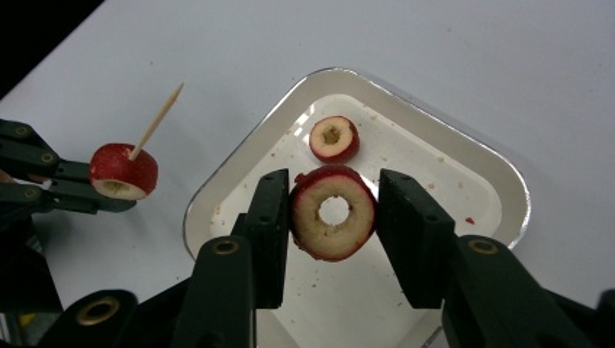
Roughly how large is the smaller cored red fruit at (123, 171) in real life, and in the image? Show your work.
Physical size ≈ 2.8 cm
Opposite edges: (123, 144), (123, 199)
Size in pixels = 199 − 144 = 55 px
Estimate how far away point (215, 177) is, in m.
0.204
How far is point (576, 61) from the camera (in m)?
0.170
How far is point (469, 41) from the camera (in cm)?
19.7
